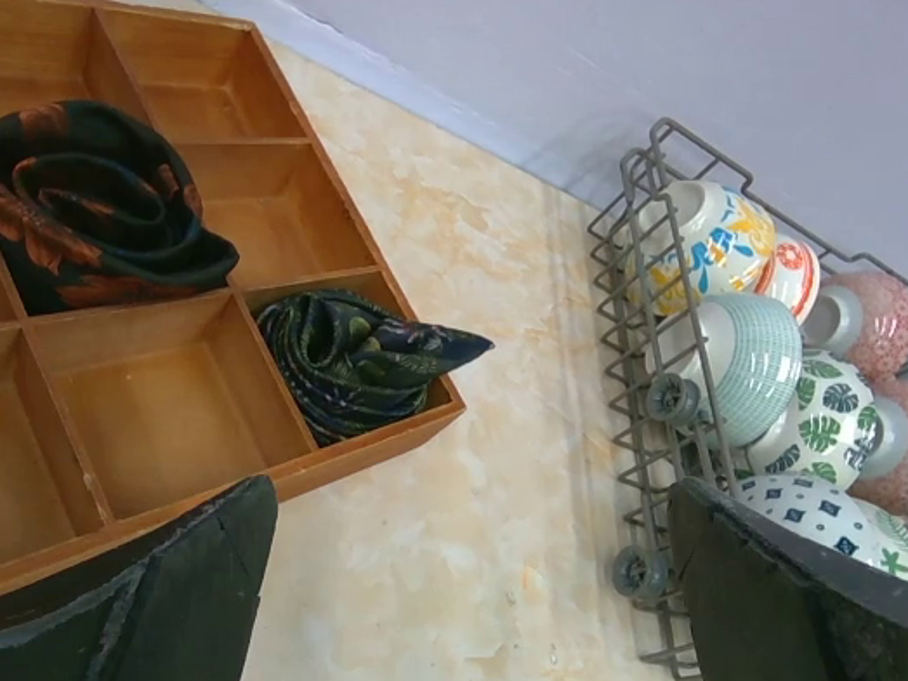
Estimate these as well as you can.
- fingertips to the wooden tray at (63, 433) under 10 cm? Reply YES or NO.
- NO.
